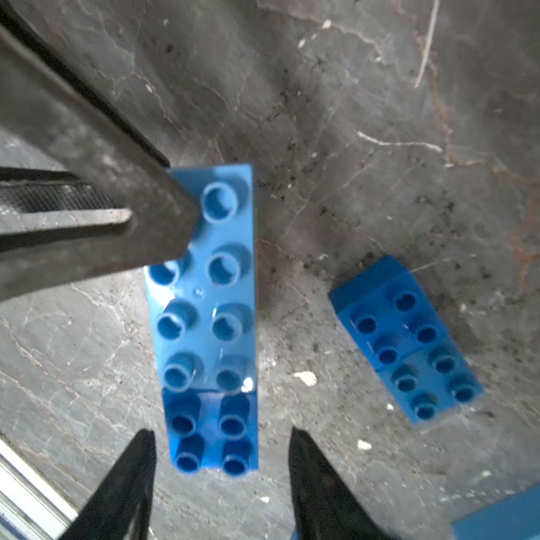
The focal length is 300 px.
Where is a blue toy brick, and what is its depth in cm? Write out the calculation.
Position in the image: (387, 313)
Opposite edges: (360, 274), (449, 408)
Apparent size = √((449 - 360)² + (408 - 274)²) = 161 px
Physical size ≈ 6.7 cm
Depth = focal length · physical size / apparent size = 300 · 6.7 / 161 = 12.5 cm
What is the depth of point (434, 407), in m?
0.129
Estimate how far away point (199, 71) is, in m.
0.118
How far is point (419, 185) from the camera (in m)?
0.122
